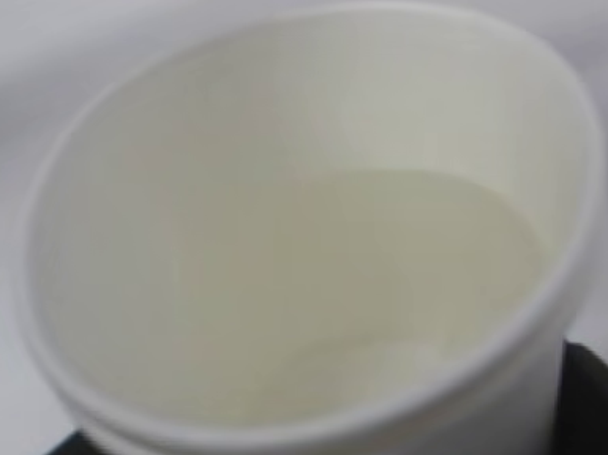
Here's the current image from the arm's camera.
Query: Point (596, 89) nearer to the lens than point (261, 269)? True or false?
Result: false
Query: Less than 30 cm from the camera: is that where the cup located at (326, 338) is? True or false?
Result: true
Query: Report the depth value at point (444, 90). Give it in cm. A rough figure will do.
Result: The depth of point (444, 90) is 11 cm.
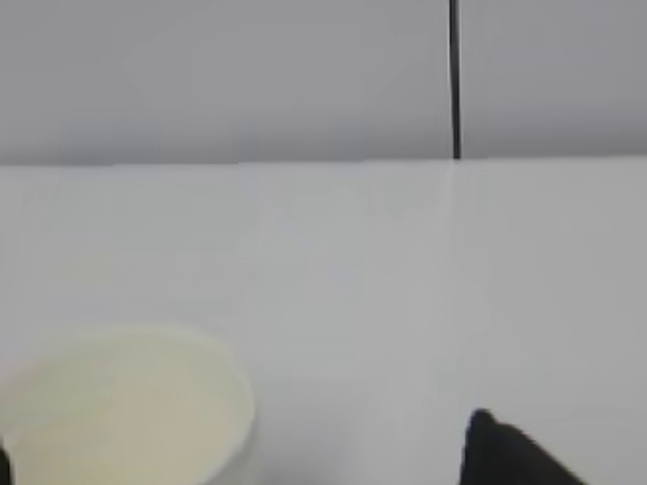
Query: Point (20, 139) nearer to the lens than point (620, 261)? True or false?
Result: false
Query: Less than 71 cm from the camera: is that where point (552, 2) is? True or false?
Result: true
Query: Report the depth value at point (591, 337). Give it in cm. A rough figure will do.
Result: The depth of point (591, 337) is 37 cm.
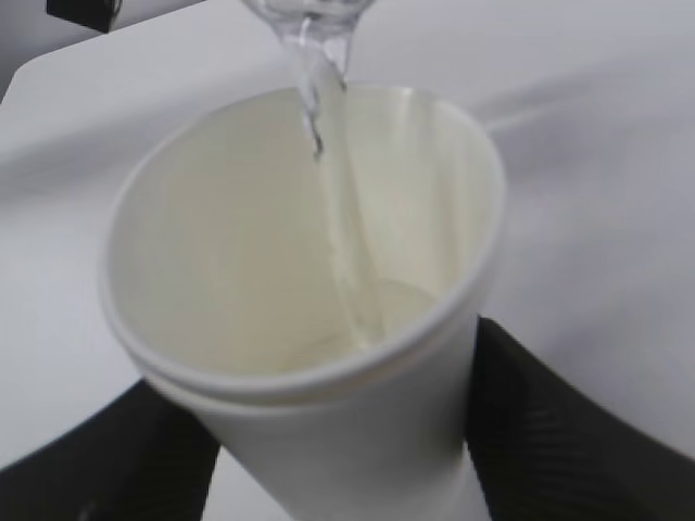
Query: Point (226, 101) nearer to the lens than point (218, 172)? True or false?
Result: false
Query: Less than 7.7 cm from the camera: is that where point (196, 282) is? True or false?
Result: false
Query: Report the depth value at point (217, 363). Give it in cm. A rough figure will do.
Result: The depth of point (217, 363) is 11 cm.
